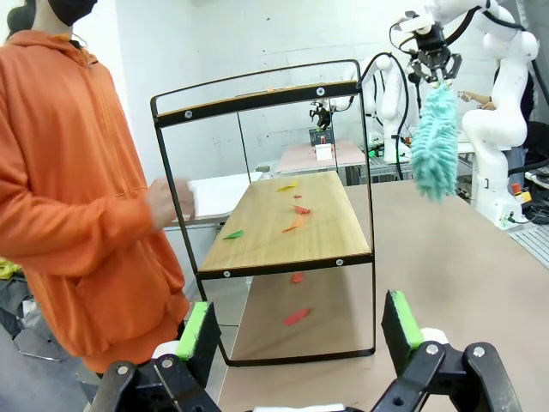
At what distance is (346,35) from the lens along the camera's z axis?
3.073 m

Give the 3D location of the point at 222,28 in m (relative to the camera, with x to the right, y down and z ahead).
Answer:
(-0.607, -2.110, 3.150)

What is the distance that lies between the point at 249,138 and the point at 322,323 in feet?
10.744

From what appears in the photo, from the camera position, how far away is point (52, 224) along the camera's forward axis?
352mm

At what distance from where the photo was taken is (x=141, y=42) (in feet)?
6.086

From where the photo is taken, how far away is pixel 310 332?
17.49 inches

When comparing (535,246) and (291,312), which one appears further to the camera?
(535,246)

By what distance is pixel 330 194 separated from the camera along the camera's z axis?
20.94 inches

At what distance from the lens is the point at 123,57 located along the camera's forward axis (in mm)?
1644

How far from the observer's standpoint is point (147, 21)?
1944 millimetres

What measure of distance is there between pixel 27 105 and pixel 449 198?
1.042 meters

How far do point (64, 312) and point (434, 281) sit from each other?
2.149 ft

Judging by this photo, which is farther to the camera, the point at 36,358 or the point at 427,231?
the point at 36,358

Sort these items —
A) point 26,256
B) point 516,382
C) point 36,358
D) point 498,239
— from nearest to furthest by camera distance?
1. point 516,382
2. point 26,256
3. point 498,239
4. point 36,358

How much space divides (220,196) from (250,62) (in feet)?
8.506

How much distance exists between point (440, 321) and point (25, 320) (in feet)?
5.947

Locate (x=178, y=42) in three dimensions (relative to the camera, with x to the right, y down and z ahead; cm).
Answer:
(-92.8, -162.5, 260.4)

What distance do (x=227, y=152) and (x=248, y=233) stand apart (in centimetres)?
331.2

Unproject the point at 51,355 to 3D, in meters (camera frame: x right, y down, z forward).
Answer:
(-1.283, 0.833, 1.316)

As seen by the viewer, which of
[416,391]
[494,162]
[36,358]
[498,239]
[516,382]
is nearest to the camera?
[416,391]

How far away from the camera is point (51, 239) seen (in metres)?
0.351

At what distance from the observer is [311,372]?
0.369m

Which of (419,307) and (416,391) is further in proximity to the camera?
(419,307)
